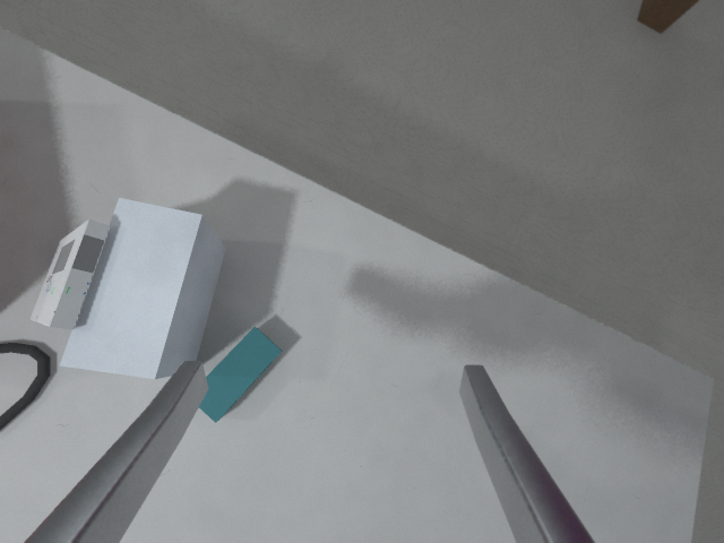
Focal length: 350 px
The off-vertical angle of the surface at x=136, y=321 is 90°.
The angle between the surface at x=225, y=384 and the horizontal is 0°.
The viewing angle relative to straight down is 16°.
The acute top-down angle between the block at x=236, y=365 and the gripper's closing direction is 50°.
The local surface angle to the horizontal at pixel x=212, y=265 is 90°.
